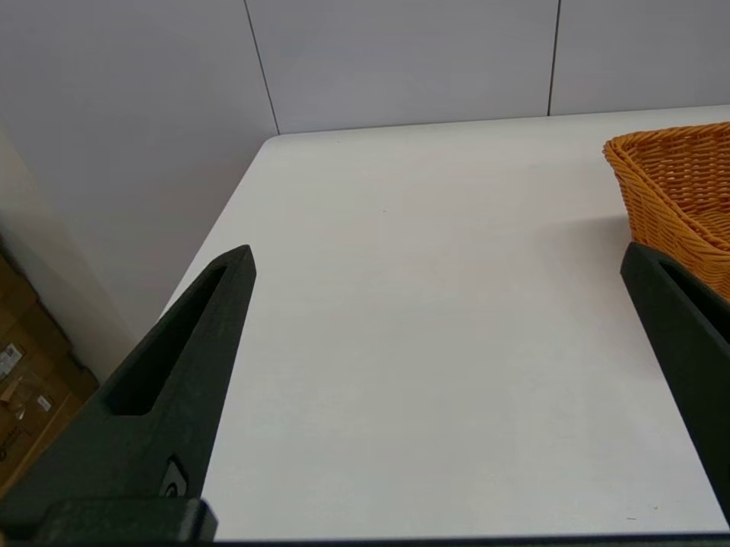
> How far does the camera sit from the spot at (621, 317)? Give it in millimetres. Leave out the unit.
374
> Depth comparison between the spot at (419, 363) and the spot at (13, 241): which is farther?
spot at (13, 241)
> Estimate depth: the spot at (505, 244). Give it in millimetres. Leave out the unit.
465
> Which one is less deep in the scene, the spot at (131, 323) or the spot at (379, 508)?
spot at (379, 508)
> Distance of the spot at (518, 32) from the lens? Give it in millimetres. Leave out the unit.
604
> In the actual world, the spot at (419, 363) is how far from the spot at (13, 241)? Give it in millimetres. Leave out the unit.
921
